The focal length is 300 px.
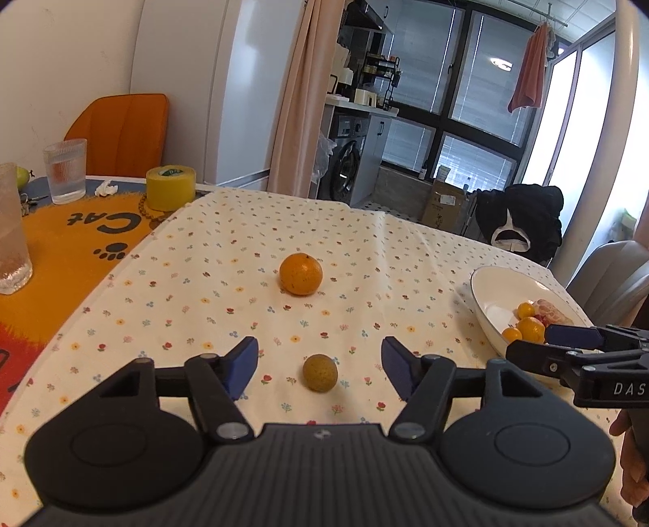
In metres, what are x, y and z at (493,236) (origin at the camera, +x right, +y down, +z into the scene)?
(0.707, -0.140, 1.100)

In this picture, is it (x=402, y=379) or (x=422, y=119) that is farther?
(x=422, y=119)

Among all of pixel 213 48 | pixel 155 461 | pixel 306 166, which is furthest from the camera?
pixel 306 166

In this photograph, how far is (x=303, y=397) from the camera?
0.652 ft

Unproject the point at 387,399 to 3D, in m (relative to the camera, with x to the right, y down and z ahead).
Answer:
(0.050, 0.098, 0.211)

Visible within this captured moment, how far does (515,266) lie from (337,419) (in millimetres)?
473

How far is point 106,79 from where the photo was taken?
746 millimetres

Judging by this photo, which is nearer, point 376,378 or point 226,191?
point 376,378

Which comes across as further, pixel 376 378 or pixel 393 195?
pixel 393 195

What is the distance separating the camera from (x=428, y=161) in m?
2.568

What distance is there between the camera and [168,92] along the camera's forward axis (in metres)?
0.795

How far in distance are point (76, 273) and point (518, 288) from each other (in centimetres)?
55.0

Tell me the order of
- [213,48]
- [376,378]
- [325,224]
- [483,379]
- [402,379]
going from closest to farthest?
[483,379] → [402,379] → [376,378] → [325,224] → [213,48]

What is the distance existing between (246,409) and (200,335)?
0.068 metres

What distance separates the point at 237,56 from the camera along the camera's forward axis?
70.7cm

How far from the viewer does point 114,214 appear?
360 mm

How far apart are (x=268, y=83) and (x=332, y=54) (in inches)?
14.09

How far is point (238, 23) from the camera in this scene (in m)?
0.631

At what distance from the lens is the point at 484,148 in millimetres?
2289

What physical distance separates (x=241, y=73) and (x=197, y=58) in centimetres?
15.9

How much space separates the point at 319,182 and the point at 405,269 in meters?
1.351

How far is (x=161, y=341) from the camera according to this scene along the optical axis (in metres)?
0.207

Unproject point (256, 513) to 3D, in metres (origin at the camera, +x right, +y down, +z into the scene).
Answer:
(-0.011, 0.040, 0.037)
